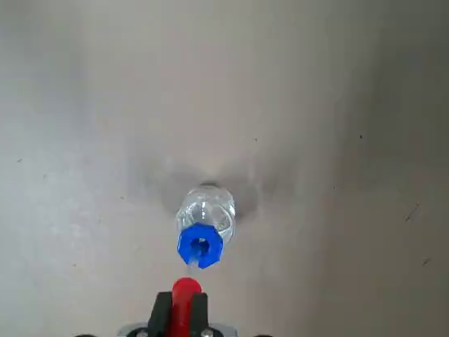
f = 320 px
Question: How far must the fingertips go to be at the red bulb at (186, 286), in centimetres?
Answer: approx 1.1 cm

